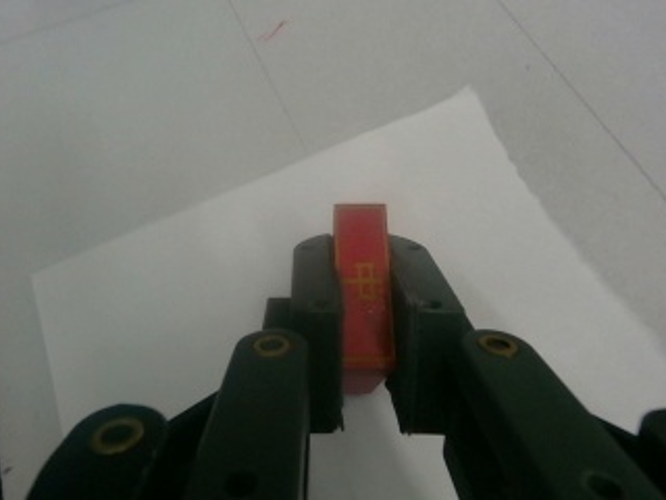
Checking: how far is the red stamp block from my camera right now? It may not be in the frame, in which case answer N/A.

3.6 in

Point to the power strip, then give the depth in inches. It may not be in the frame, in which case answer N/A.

N/A

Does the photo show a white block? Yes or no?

No

